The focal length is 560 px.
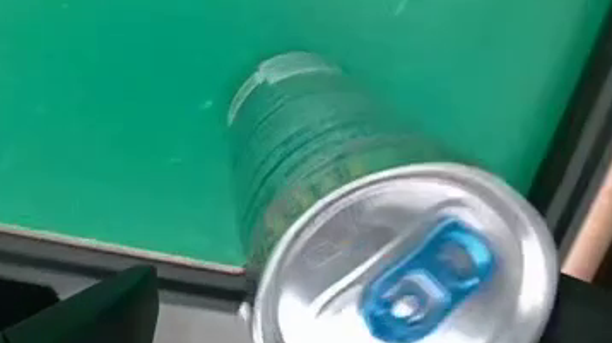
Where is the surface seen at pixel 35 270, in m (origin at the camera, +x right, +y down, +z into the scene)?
(-0.097, 0.036, 0.195)

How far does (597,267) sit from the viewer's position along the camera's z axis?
22.4 centimetres

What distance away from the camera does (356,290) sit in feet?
0.289

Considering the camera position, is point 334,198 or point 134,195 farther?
point 134,195

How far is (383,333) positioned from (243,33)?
129 millimetres

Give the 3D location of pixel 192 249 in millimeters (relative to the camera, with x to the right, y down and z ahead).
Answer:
(-44, 30, 211)

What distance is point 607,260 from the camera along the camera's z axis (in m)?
0.223

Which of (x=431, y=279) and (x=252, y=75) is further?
(x=252, y=75)

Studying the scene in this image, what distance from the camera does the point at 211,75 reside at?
19.1cm

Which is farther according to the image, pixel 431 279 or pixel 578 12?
pixel 578 12

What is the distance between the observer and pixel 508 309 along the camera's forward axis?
0.297 ft

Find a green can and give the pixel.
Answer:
[296, 161]

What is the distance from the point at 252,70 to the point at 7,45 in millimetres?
80

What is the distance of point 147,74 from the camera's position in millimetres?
188

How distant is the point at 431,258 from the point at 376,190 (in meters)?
0.014

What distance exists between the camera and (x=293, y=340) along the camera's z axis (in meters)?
0.088

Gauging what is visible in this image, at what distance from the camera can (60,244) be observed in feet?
0.659
